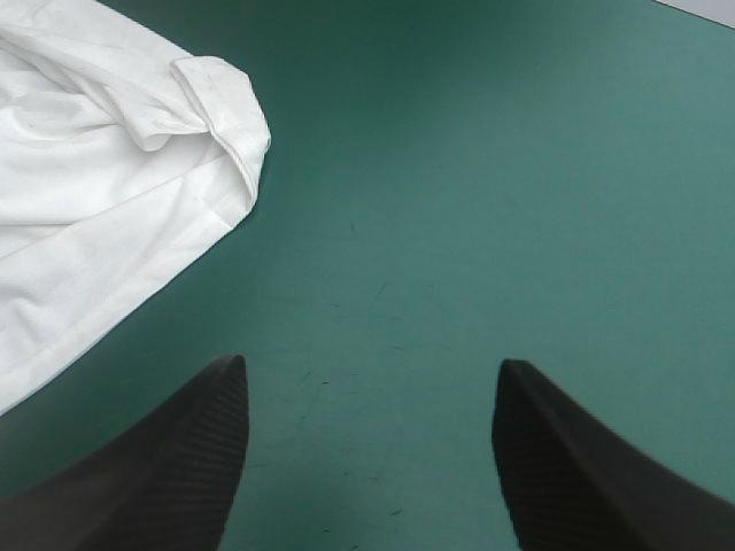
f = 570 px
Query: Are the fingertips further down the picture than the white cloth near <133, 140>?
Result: yes
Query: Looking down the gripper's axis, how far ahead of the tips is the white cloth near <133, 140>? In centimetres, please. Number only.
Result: 34.0
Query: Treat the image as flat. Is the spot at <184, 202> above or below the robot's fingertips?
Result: above
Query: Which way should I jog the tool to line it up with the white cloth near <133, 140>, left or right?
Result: left
